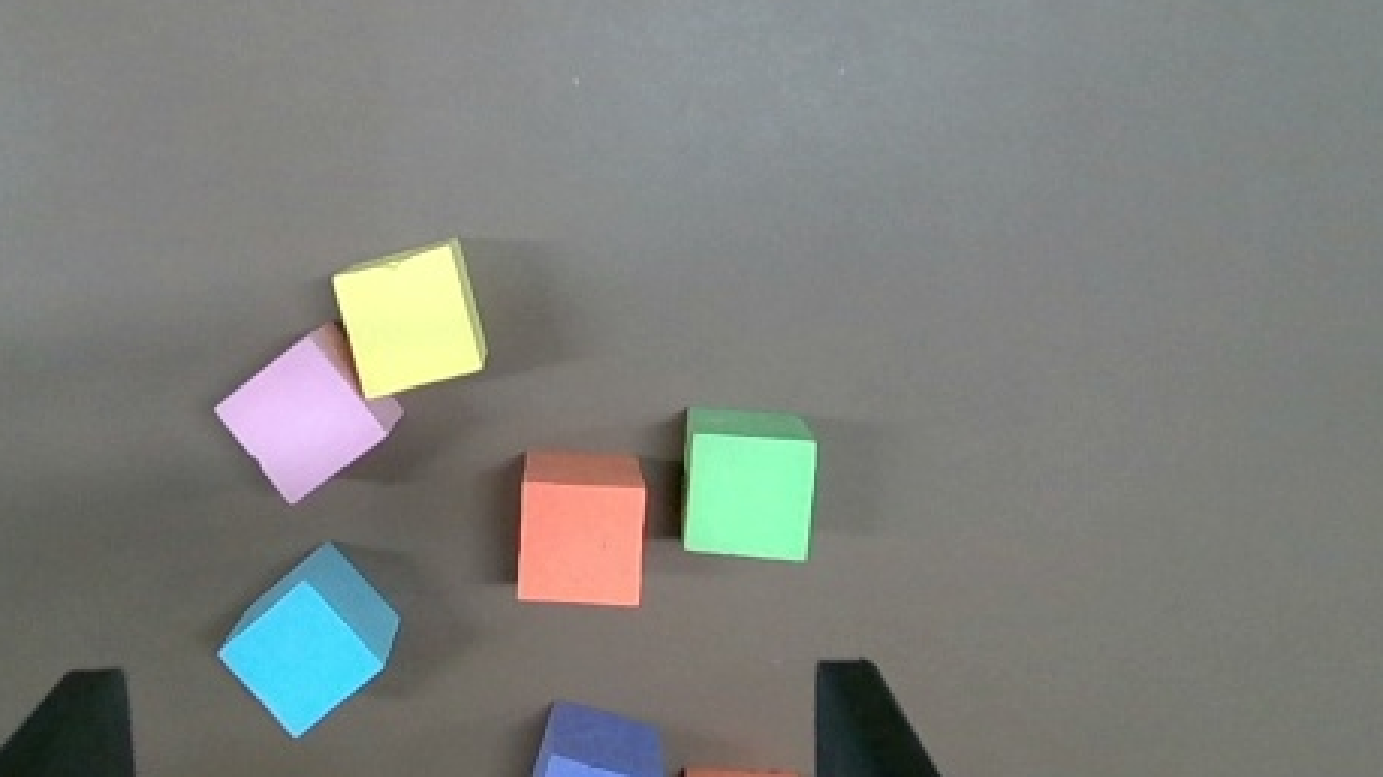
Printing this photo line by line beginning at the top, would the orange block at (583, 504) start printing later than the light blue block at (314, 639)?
No.

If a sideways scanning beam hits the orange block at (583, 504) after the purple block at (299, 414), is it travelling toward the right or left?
Right.

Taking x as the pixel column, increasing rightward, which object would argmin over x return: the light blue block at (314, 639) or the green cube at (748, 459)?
The light blue block.

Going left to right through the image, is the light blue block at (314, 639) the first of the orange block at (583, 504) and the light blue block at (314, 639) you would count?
Yes.

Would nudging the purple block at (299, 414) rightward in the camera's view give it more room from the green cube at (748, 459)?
No.

